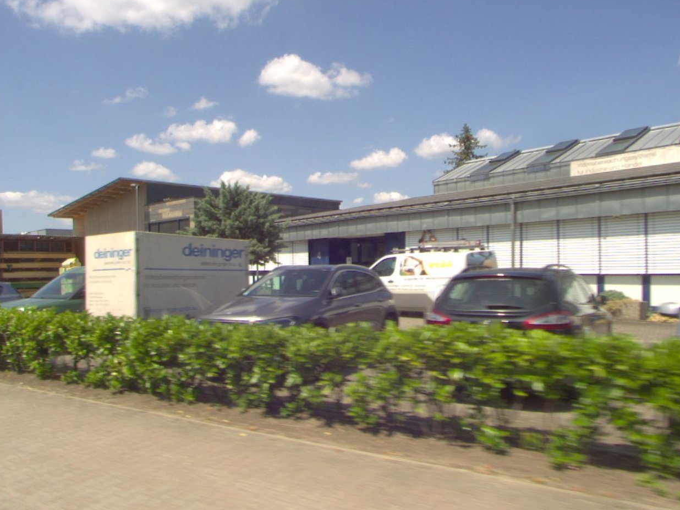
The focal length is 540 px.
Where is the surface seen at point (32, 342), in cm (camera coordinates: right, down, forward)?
(-437, 119, 755)

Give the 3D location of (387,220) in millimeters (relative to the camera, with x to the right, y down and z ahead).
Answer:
(1714, -1210, 19820)

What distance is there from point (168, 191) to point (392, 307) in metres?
40.7

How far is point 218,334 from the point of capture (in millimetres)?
5889

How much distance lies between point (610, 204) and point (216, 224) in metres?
12.6

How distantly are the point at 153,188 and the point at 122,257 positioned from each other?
39.5m

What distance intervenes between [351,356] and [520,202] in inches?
489

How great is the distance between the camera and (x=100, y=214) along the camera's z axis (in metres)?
51.6

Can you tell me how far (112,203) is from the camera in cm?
4983

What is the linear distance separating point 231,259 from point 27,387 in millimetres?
4008

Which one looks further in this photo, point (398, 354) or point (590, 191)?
point (590, 191)

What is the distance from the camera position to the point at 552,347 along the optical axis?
4009 millimetres

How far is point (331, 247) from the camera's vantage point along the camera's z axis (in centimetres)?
2293

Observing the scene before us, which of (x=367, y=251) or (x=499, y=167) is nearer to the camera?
(x=367, y=251)

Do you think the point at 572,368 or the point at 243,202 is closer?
the point at 572,368

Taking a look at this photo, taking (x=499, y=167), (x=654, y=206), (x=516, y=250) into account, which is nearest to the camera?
(x=654, y=206)

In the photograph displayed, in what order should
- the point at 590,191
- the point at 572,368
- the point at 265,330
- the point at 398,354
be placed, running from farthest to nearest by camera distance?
1. the point at 590,191
2. the point at 265,330
3. the point at 398,354
4. the point at 572,368

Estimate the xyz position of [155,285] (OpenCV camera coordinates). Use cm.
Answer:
(-299, 47, 870)

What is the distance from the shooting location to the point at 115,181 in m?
44.4

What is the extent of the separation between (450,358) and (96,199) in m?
51.0

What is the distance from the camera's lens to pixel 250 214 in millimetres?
19399

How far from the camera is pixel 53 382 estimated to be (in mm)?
7431

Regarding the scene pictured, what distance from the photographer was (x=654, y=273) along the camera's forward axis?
44.6 ft
